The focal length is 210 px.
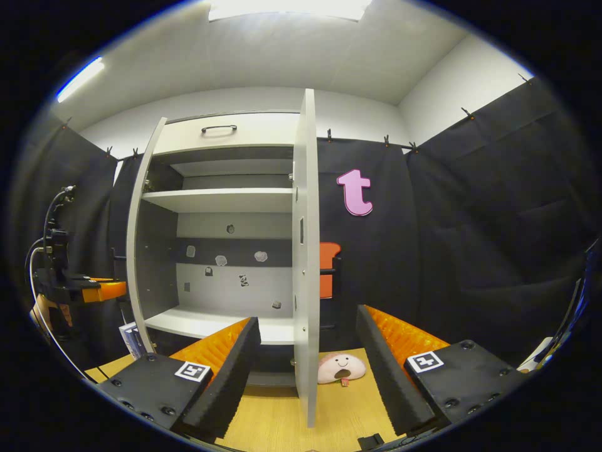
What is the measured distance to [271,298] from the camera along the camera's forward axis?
14.03 inches

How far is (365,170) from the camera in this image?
54.7 cm

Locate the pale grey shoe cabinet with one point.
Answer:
(222, 188)

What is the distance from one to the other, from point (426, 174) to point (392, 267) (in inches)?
13.47

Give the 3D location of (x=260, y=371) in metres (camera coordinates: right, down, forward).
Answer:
(-0.073, 0.292, 0.262)

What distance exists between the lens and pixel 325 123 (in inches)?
41.68

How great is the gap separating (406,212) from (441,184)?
0.490 ft

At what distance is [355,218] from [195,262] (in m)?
0.391

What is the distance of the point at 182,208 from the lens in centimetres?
31.8

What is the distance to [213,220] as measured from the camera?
0.370 metres

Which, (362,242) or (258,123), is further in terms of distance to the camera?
(362,242)

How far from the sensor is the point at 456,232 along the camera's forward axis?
0.402 m

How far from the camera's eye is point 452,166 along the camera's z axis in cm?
41.7

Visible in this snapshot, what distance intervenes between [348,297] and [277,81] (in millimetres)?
1636

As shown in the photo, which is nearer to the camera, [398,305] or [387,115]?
[398,305]

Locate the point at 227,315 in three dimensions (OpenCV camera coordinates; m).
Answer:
(-0.134, 0.183, 0.314)

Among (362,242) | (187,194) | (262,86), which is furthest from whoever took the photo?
(262,86)

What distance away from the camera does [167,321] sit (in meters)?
0.226
